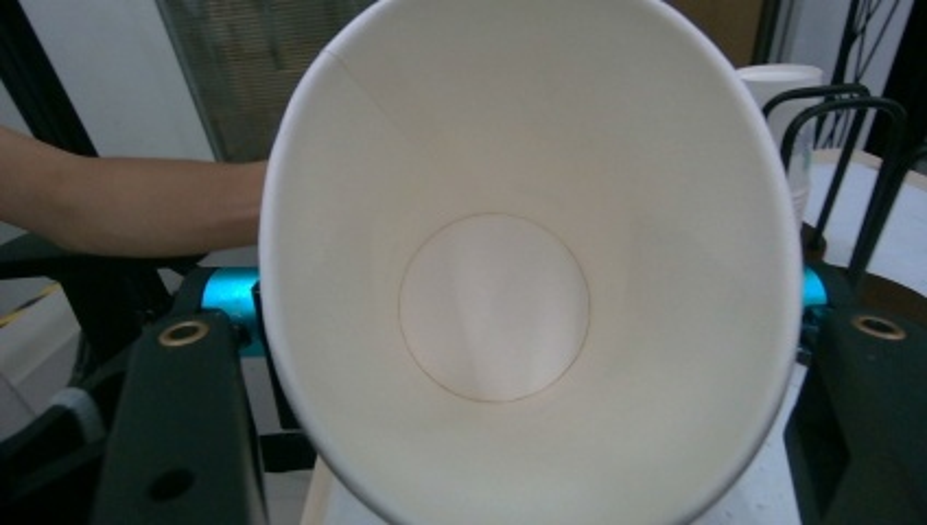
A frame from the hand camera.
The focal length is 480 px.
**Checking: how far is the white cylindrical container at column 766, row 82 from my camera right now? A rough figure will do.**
30 centimeters

